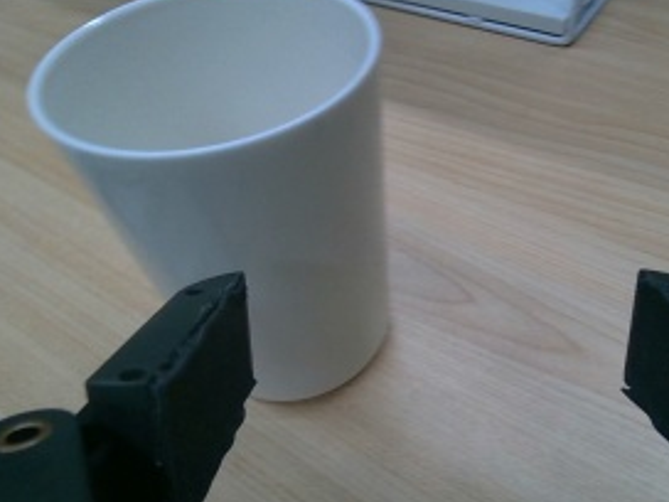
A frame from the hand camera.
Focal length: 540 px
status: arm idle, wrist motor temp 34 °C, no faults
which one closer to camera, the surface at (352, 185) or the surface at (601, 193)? The surface at (352, 185).
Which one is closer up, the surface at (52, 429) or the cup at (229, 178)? The surface at (52, 429).
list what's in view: white cup, black gripper fingers, wood-grain surface, partial white object
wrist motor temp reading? 34 °C
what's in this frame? A plain white cup stands on a light wood-grain surface, with black gripper fingers in the foreground and part of a white object at the top edge.
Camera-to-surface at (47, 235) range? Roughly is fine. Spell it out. Twenty-four centimetres.
